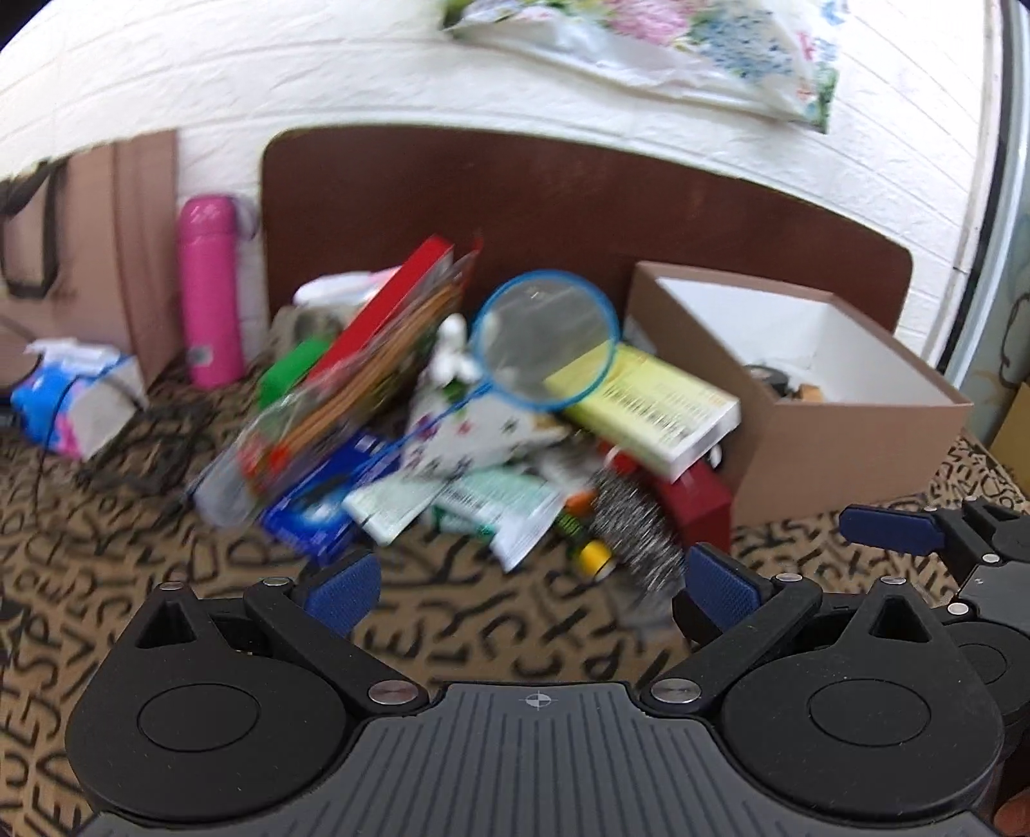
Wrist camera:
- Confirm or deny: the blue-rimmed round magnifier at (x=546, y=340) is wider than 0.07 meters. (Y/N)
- Y
